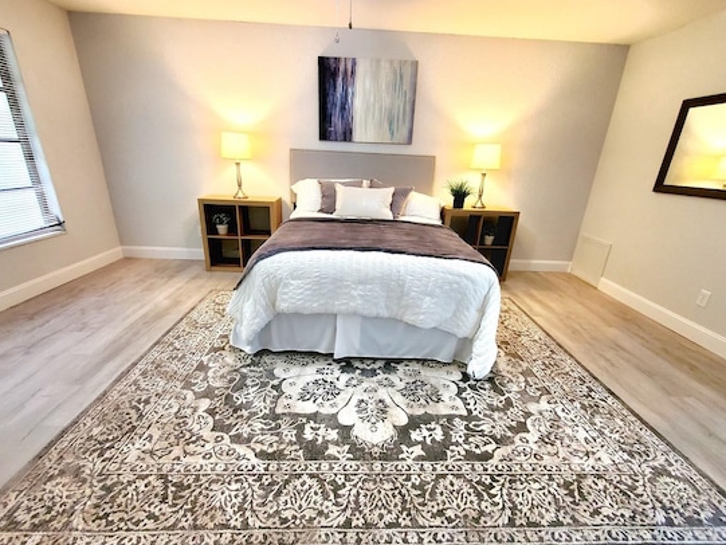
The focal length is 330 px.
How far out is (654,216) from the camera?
3040 mm

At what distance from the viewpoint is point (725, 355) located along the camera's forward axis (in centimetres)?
235

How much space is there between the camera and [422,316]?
1.94m

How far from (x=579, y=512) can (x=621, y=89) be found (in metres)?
4.03

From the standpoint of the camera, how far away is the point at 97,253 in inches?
138

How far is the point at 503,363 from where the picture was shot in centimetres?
217

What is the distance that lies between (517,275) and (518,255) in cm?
30

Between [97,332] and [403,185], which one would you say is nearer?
[97,332]

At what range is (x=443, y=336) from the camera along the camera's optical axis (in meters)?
2.09

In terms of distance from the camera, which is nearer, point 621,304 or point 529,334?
point 529,334

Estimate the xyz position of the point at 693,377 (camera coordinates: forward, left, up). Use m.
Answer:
(2.10, -2.09, -0.67)

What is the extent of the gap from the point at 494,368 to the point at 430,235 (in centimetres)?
102

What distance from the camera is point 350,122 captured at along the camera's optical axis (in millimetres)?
3553

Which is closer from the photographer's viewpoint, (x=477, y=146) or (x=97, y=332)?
(x=97, y=332)

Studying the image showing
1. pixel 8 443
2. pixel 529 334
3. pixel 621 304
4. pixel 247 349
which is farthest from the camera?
pixel 621 304

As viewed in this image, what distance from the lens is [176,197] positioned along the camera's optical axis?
3.72 m

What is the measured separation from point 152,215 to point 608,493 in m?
4.41

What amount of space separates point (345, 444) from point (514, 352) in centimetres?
142

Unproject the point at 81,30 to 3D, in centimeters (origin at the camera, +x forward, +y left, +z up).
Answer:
(326, 264, 226)

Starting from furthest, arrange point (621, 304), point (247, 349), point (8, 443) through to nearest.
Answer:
point (621, 304)
point (247, 349)
point (8, 443)

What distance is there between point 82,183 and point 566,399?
4.46 meters

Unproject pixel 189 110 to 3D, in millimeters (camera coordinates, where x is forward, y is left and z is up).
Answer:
(3504, 1768, 1636)

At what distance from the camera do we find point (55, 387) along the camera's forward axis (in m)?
1.73
